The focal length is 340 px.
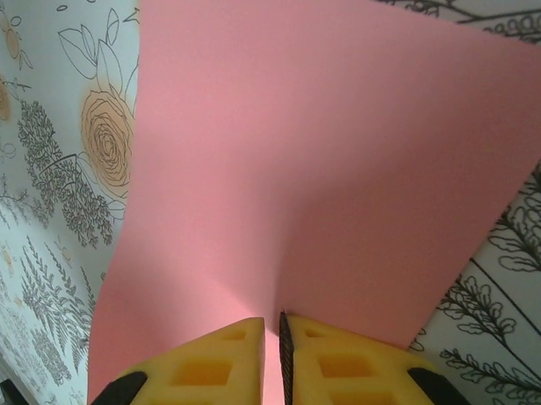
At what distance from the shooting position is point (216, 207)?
96 millimetres

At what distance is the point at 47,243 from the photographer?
19.6 centimetres

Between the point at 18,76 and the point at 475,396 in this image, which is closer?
the point at 475,396

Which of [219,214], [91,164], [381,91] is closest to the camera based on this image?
[381,91]

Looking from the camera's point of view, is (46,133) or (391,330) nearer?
(391,330)

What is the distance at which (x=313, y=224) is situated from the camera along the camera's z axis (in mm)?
78

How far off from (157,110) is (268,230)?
0.05 m

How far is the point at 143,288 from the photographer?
0.14 meters

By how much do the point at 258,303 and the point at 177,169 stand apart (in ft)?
0.15

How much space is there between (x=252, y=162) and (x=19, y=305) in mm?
304

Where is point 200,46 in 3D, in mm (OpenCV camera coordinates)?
(-17, -38, 84)

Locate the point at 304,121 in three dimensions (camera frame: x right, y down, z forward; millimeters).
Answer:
(7, -17, 72)

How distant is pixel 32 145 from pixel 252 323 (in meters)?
0.15

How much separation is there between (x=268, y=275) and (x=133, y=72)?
72mm

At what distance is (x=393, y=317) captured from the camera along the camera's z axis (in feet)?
0.24

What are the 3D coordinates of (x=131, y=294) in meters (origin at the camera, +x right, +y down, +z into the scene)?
(-0.059, 0.039, 0.145)

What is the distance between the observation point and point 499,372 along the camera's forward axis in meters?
0.06

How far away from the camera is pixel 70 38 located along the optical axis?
4.69 inches

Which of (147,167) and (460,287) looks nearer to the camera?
(460,287)

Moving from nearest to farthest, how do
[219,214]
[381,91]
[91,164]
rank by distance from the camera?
1. [381,91]
2. [219,214]
3. [91,164]

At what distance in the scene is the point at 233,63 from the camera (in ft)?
0.26

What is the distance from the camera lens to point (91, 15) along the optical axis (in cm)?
10.8
